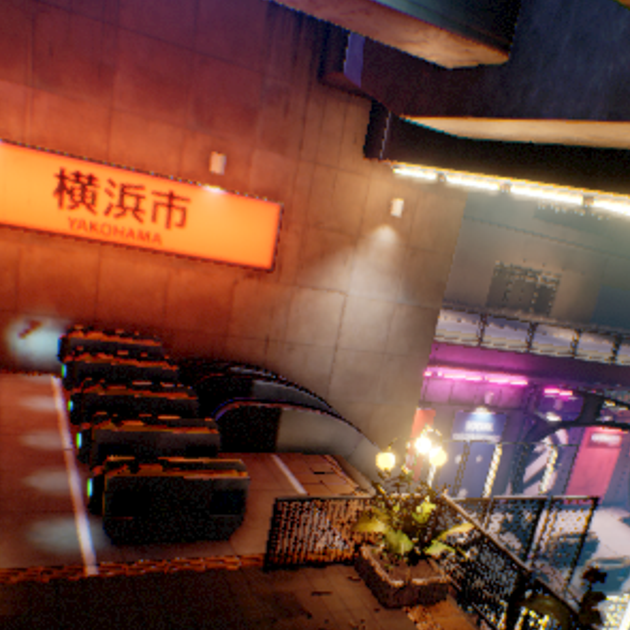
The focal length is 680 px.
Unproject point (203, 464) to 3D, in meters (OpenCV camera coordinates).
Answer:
(-1.59, 2.25, 10.22)

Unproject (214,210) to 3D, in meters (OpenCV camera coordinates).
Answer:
(-2.16, -2.23, 17.09)

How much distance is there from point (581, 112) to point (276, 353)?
444 inches

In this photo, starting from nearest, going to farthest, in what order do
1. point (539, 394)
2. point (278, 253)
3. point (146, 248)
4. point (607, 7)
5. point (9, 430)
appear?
point (607, 7)
point (9, 430)
point (146, 248)
point (278, 253)
point (539, 394)

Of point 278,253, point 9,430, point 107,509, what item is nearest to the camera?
point 107,509

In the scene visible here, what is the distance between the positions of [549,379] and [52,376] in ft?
62.4

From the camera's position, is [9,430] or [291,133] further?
[291,133]

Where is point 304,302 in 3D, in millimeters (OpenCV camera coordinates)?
(-176, -210, 18524)

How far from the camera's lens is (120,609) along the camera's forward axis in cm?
834

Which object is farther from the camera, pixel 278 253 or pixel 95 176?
pixel 278 253

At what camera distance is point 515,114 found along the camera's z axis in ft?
33.1

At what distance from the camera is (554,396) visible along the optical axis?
2665cm

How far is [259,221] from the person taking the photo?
17.5 metres

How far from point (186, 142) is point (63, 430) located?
6971 millimetres

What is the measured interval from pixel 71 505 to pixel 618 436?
26.2 m

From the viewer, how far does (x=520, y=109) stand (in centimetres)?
1000

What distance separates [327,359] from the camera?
753 inches

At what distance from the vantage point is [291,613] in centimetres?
868

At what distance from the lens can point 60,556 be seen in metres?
9.35

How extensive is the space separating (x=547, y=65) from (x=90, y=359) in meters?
10.0

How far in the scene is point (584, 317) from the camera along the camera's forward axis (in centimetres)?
5419

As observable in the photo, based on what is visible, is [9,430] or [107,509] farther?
[9,430]

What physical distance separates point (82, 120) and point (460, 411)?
16.3 metres
